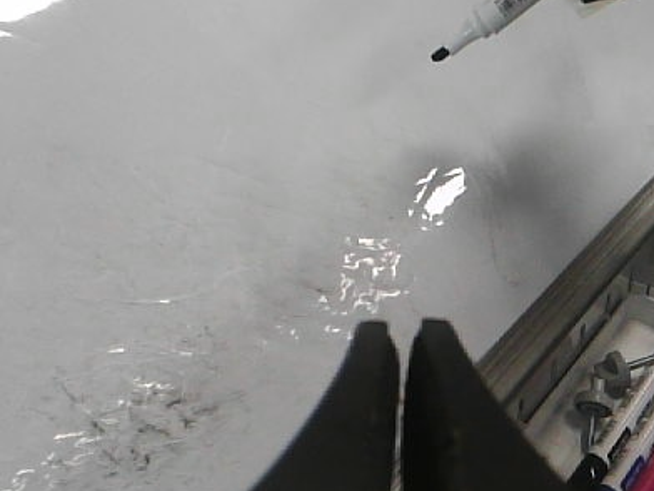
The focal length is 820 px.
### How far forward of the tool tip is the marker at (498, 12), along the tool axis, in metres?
0.221 metres

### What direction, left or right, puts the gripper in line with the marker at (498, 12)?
right

